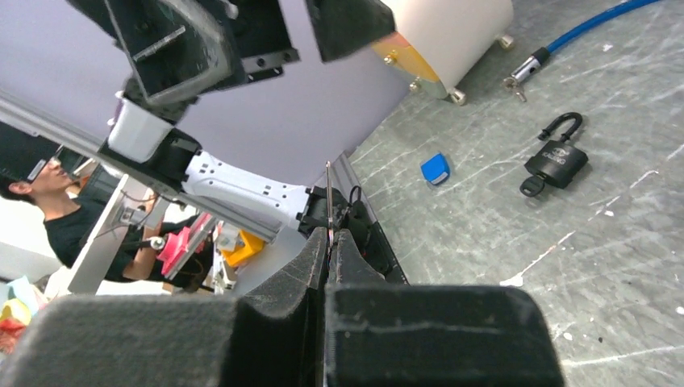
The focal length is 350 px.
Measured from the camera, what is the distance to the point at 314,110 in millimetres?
805

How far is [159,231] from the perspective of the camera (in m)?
1.453

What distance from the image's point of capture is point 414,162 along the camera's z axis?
2.208 ft

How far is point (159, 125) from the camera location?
0.411 m

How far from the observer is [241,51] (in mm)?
231

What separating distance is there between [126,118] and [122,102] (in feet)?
0.091

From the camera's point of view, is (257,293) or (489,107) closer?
(257,293)

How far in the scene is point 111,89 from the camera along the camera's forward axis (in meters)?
0.679

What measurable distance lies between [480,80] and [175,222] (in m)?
1.401

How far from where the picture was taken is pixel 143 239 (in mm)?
1432

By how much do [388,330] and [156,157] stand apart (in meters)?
0.577

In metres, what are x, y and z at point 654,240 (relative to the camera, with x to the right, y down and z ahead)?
(0.303, 0.048, 0.343)

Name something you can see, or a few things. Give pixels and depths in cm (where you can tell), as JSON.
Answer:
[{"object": "black padlock", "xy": [556, 157], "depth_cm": 43.4}, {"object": "key", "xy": [328, 197]}]

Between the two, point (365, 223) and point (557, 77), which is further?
point (365, 223)

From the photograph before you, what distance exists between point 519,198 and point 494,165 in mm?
77

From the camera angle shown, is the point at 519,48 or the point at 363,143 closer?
the point at 519,48

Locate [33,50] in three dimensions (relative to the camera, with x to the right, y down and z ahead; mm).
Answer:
(-563, -253, 620)

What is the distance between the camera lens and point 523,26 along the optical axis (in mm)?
635
